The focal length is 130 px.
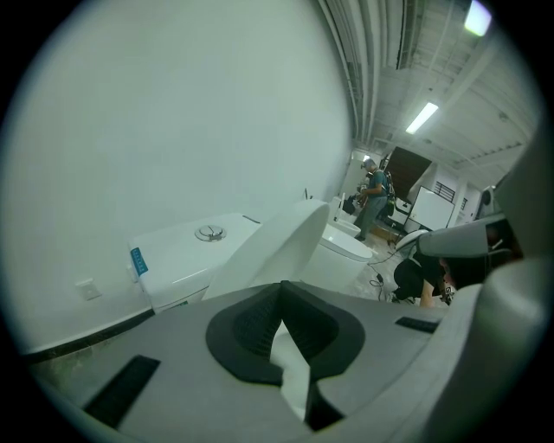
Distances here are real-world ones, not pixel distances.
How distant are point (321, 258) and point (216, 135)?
998 mm

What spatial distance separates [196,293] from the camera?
17.6 cm

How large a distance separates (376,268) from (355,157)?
13.384 feet

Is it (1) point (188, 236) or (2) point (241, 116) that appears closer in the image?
(1) point (188, 236)

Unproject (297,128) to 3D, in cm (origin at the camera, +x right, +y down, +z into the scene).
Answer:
(15.5, -75.0, 92.9)

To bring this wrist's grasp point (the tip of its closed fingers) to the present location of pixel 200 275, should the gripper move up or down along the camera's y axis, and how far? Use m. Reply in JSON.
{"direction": "down", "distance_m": 0.031}

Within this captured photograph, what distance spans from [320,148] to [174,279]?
1817mm

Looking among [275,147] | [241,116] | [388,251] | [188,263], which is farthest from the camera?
[388,251]

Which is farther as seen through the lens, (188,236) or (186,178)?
(186,178)

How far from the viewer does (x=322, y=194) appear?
2.393 metres

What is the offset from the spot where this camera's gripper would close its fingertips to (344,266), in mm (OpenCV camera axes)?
(476, 276, 752)

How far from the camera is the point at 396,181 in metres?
3.497

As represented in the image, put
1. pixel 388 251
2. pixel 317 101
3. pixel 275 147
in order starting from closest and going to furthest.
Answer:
pixel 275 147, pixel 317 101, pixel 388 251

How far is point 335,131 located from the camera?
5.703 feet

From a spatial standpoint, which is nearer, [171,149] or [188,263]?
[188,263]

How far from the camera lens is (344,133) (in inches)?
86.88

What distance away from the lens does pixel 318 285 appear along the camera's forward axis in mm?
1020

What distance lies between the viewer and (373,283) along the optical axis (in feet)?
4.117

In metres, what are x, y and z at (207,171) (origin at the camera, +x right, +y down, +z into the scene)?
(-0.309, -0.214, 0.513)

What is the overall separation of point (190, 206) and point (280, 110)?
0.777m

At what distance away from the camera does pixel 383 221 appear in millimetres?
3820

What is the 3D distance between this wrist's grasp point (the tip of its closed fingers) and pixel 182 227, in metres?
0.271

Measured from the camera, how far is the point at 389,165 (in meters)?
3.447

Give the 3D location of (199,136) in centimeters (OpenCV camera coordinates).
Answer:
(-30.5, -32.9, 41.2)

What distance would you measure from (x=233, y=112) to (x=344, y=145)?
9.689ft

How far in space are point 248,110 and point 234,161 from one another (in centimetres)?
26.9

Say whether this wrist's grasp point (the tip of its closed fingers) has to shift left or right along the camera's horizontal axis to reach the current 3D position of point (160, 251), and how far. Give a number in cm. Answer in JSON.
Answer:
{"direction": "left", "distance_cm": 21.0}
